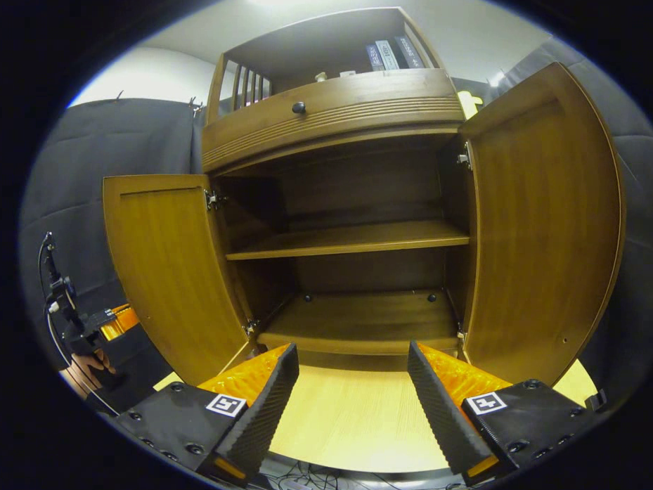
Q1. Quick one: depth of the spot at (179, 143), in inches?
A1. Around 34 inches

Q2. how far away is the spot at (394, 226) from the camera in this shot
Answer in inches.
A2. Around 18 inches

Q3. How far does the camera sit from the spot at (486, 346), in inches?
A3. Around 9 inches

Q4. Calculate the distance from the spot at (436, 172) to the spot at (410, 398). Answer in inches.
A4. Around 23 inches

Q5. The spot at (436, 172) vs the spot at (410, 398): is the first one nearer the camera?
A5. No

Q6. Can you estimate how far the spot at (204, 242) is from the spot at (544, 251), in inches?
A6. Around 19 inches

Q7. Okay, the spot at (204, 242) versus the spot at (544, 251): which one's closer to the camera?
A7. The spot at (544, 251)

